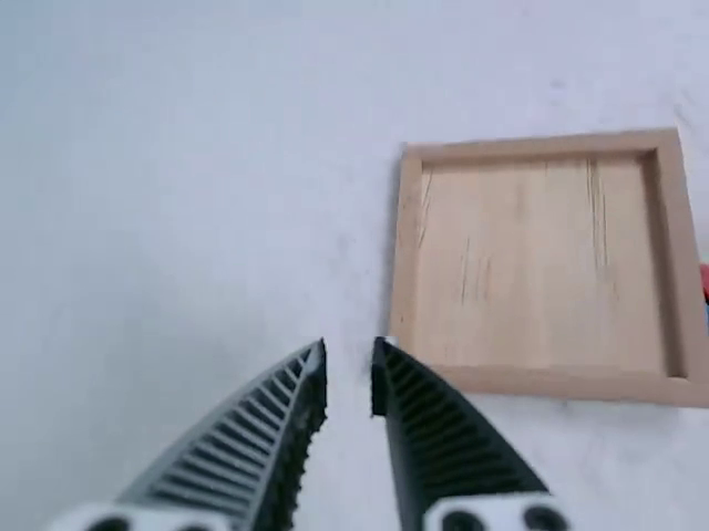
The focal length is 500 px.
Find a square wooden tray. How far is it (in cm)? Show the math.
Location: (547, 262)
Opposite edges: (549, 138), (549, 395)
Span in the image = 395 − 138 = 257 px
Physical span ≈ 11.4 cm
Distance = focal length × physical span ÷ span in the image = 500 × 11.4 ÷ 257 = 22.2 cm
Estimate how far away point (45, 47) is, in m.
0.341
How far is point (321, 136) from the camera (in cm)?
26.3
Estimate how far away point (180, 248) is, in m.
0.257
